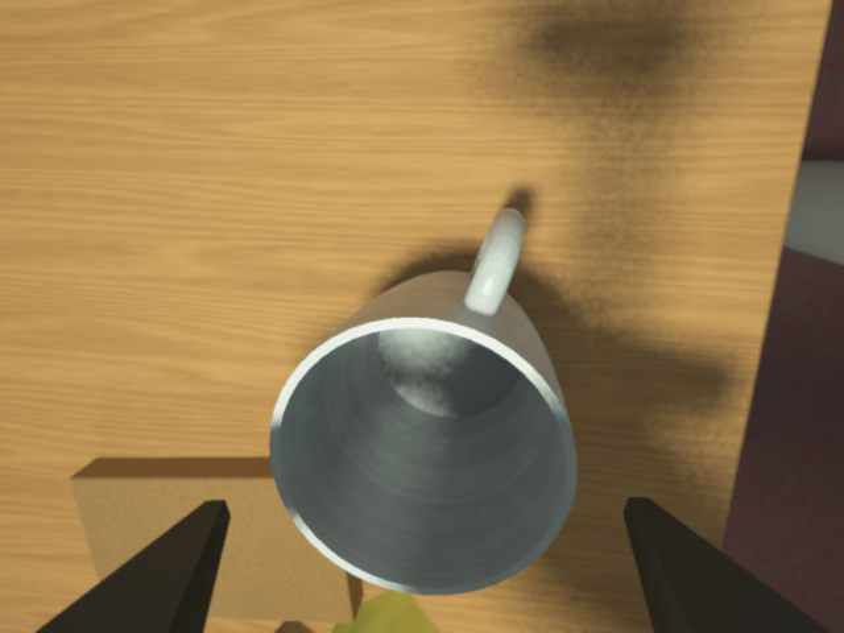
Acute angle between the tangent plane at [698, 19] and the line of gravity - 90°
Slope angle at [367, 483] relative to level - 88°
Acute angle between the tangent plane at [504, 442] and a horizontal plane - 84°
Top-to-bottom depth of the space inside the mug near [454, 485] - 0.10 metres
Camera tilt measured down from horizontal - 72°
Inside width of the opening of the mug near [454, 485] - 0.08 metres
